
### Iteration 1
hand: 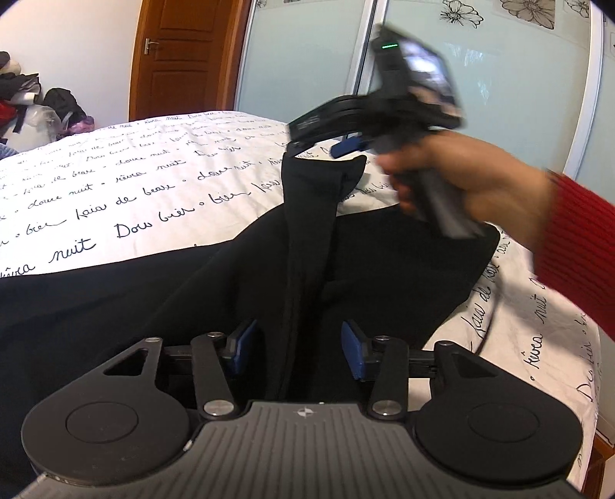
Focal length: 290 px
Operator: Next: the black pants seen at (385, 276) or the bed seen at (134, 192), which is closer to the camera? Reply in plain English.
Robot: The black pants sits closer.

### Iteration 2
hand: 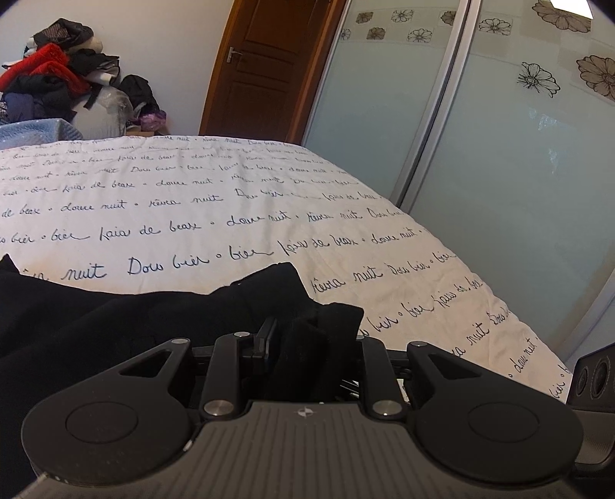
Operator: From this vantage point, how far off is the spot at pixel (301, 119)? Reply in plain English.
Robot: Close to 1.384 m.
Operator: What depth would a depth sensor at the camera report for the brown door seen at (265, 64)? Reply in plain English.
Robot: About 2.016 m from the camera.
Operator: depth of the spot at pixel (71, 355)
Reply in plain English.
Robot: The camera is 0.126 m from the spot at pixel (71, 355).
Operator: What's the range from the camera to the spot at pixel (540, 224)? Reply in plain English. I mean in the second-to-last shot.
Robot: About 0.130 m.
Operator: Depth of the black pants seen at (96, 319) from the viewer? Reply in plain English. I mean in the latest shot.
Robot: Somewhere near 0.156 m.
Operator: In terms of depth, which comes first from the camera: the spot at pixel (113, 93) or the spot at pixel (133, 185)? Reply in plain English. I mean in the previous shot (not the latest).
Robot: That's the spot at pixel (133, 185).
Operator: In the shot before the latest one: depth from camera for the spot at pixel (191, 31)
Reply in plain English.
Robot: About 1.681 m.
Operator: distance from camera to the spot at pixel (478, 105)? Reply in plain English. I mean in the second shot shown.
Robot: Close to 0.630 m.
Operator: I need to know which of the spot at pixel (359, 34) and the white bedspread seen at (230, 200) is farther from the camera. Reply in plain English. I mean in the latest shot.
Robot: The spot at pixel (359, 34) is farther.
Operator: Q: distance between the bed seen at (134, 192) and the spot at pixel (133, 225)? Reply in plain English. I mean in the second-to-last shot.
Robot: ~0.072 m
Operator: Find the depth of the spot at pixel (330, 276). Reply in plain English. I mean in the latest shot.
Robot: Estimated at 0.301 m.
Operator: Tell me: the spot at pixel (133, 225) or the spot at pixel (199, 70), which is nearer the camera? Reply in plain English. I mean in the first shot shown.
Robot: the spot at pixel (133, 225)
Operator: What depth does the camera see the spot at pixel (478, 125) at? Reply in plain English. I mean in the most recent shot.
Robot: Somewhere near 0.638 m.
